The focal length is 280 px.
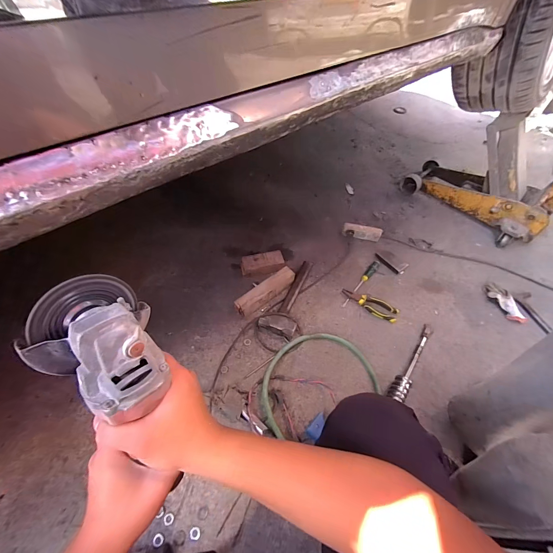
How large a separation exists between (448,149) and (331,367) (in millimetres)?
1509

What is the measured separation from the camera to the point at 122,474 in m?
0.29

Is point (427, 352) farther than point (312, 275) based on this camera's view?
No

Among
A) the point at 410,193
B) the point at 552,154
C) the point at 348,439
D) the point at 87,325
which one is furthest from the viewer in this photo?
the point at 552,154

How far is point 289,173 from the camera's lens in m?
1.39

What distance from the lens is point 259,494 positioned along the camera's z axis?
27.8cm

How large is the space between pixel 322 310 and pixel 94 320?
77.5 cm

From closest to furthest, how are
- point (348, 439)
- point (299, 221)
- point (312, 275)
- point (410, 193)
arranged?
1. point (348, 439)
2. point (312, 275)
3. point (299, 221)
4. point (410, 193)

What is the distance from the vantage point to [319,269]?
104.7 centimetres

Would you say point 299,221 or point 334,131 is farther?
point 334,131

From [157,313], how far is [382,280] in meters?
0.78

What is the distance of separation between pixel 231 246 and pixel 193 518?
791mm

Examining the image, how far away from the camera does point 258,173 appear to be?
137.6 centimetres

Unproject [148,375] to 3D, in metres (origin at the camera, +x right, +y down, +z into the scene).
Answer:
(-0.117, 0.090, 0.254)

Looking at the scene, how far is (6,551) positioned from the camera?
0.57 meters

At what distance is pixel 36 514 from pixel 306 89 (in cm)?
99.7

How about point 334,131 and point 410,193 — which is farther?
point 334,131

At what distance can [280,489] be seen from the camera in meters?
0.28

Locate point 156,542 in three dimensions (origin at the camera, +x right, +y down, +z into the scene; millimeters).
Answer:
(-252, 558, 586)

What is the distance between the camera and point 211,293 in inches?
37.67

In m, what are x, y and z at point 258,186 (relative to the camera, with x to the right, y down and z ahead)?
(-0.085, -0.417, 1.297)

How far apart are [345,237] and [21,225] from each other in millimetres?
1039

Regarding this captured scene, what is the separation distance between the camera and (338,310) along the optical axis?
94.6cm
